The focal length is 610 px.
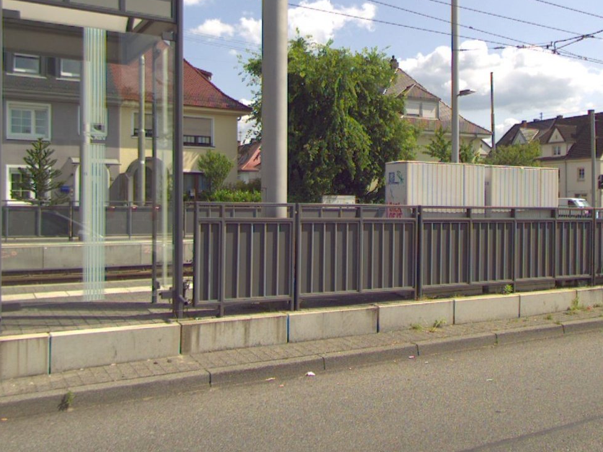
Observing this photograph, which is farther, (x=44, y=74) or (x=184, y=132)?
(x=184, y=132)

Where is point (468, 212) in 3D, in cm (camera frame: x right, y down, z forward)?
(187, -15, 680)

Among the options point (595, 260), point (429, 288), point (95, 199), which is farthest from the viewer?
point (595, 260)

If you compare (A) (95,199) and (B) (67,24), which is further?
(B) (67,24)

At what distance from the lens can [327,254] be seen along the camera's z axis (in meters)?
5.94

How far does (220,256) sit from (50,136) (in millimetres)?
26607

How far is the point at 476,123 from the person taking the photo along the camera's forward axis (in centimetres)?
4308

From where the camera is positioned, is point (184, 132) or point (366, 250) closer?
point (366, 250)

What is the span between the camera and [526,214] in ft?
23.7

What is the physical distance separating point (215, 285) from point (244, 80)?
28850mm

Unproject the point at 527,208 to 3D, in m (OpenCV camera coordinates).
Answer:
(2.72, -0.20, 7.29)

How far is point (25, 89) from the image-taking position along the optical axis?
27902 millimetres

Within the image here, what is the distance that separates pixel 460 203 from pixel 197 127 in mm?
27568

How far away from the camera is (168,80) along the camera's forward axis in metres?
5.10

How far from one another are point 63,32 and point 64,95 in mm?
24735

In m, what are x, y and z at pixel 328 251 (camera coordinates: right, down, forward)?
(0.26, 0.23, 5.84)

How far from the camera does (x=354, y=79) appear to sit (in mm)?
34123

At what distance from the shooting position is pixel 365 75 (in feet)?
105

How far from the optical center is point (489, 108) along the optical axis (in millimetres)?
50983

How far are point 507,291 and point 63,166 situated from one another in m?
26.6

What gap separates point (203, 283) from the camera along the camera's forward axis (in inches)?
208

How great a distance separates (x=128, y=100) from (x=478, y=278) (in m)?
26.9

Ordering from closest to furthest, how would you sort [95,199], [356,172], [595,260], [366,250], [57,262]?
1. [95,199]
2. [366,250]
3. [595,260]
4. [57,262]
5. [356,172]
